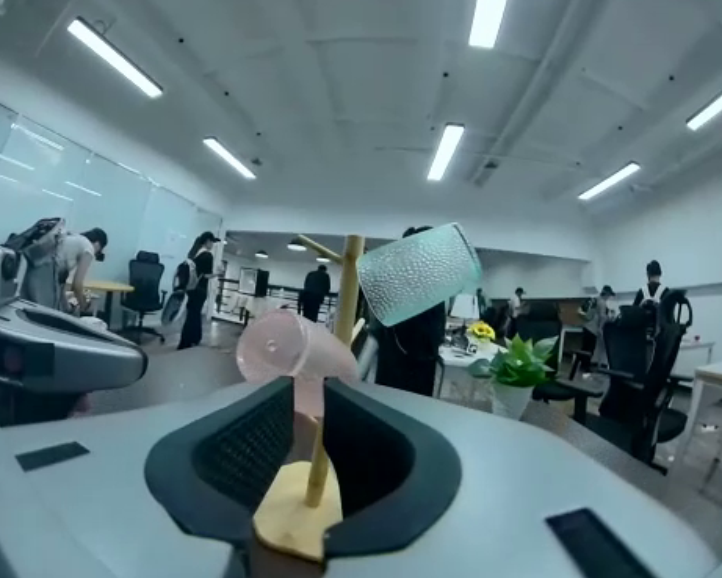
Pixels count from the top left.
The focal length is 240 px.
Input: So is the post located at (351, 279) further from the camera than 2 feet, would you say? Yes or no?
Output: No
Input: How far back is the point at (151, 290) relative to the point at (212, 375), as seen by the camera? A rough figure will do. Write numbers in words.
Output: Six feet
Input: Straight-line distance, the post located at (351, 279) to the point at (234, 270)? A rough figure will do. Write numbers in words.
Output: Nineteen feet
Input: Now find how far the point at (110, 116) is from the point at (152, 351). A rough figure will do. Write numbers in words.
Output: Ten feet
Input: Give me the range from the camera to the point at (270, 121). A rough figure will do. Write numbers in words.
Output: Ten feet
